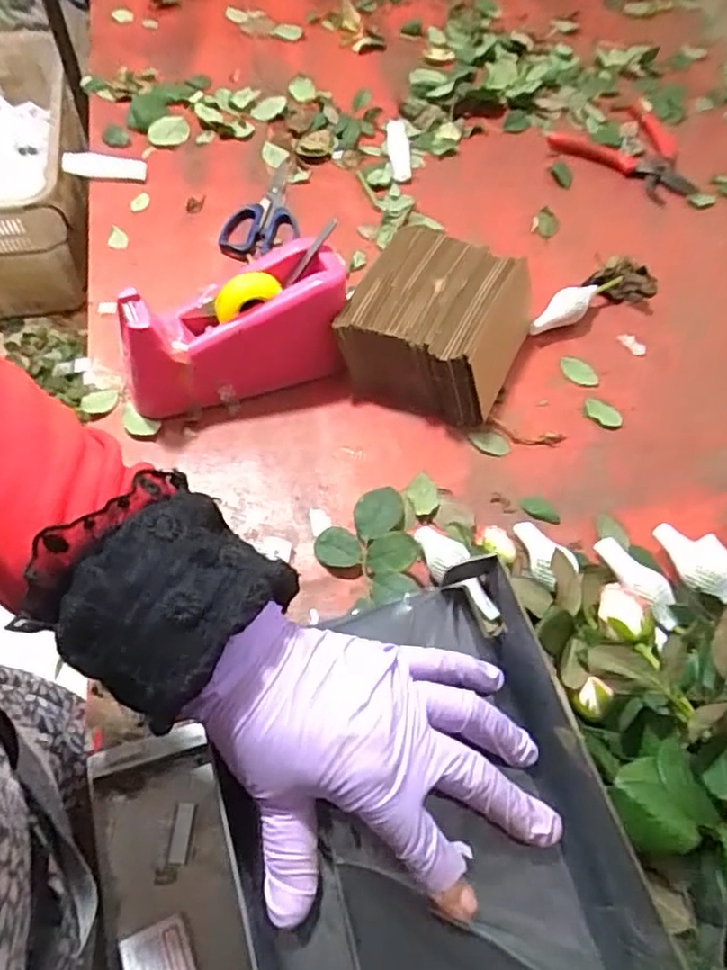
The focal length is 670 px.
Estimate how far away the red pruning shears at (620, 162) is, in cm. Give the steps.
Opposite edges: (552, 131), (691, 200)
Physical size parallel to the image plane ≈ 19.1 cm
Apparent size = √((691 - 552)² + (200 - 131)²) = 155 px
Depth = focal length · physical size / apparent size = 670 · 19.1 / 155 = 82.6 cm
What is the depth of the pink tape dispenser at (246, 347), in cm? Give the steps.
Opposite edges: (124, 359), (346, 296)
Physical size parallel to the image plane ≈ 20.3 cm
Apparent size = √((346 - 124)² + (359 - 296)²) = 231 px
Depth = focal length · physical size / apparent size = 670 · 20.3 / 231 = 58.9 cm
